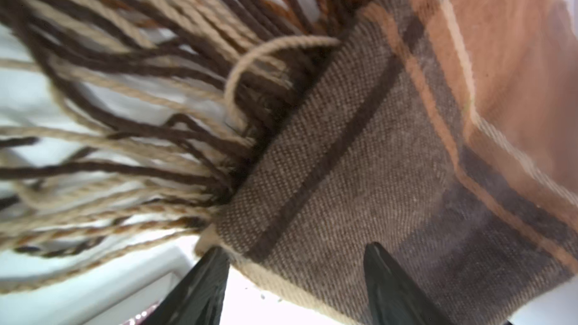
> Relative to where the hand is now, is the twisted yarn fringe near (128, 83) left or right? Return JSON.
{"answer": "left"}
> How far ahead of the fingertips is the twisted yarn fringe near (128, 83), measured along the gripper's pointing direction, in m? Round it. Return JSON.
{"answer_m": 0.02}
